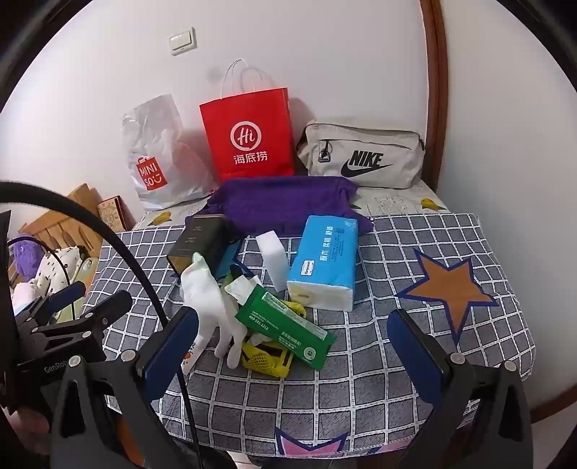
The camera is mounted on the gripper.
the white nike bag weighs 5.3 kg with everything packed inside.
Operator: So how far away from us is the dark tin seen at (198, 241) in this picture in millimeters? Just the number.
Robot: 362
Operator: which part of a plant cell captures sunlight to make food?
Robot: the chloroplast
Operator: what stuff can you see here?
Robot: shopping bags, a nike bag, purple cloth, boxes, a white glove, checked cover
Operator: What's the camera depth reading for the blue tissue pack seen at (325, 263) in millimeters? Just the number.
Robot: 299
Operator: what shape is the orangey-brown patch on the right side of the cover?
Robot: a five-pointed star
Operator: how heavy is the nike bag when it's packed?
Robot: it weighs 5.3 kg.
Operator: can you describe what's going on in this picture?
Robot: a black gripper is reaching over a bed or low surface with a dark checked cover that has star patches on it. a handful of boxes and other small items are piled in the middle. some bags stand against the pale wall at the back.
